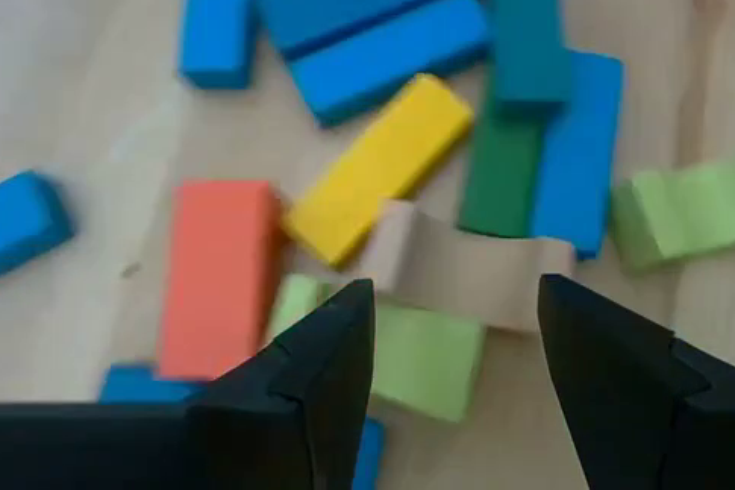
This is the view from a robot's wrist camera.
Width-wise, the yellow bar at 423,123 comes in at 25 mm.
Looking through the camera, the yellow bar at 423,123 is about 175 mm away.
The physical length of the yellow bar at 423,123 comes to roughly 75 mm.
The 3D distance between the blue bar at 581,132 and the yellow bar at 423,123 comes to 56 mm.
